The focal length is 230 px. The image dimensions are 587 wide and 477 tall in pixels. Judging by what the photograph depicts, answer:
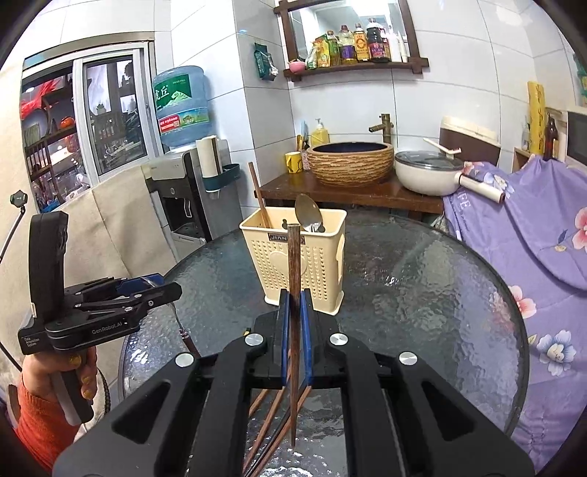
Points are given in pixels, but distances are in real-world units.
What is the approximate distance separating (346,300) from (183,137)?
959 mm

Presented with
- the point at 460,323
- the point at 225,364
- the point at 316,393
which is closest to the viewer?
the point at 225,364

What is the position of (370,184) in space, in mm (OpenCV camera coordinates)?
(313, -212, 855)

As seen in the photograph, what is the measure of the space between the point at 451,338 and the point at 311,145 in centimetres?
114.3

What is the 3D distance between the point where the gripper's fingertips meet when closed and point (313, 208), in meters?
0.214

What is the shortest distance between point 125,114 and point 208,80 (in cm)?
49.8

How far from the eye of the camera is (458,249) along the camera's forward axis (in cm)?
43.0

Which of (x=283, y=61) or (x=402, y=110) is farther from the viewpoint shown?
(x=283, y=61)

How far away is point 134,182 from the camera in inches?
36.02

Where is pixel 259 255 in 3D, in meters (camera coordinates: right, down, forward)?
(-0.049, 0.027, 0.335)

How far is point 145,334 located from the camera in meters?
0.340

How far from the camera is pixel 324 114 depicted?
1120mm

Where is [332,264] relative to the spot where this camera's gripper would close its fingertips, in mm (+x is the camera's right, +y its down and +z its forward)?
(51, 0, 164)

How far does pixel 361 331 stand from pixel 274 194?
0.756 meters

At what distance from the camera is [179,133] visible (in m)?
0.849

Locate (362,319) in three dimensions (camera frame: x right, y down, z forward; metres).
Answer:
(0.111, 0.131, 0.332)

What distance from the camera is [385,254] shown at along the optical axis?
46.9 centimetres

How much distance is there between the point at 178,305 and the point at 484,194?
89.6 centimetres

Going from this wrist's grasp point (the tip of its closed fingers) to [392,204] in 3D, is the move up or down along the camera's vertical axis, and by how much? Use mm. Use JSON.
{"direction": "up", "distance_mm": 149}

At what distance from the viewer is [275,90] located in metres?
1.022

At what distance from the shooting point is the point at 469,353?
0.728ft

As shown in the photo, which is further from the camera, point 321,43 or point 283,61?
point 283,61

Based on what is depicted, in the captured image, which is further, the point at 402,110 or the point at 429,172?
the point at 402,110

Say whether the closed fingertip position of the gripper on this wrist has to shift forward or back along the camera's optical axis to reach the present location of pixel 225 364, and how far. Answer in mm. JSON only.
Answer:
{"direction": "back", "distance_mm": 68}

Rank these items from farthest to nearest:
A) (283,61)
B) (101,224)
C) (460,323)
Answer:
(283,61) → (101,224) → (460,323)

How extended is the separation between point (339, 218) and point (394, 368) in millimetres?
272

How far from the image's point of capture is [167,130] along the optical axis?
822mm
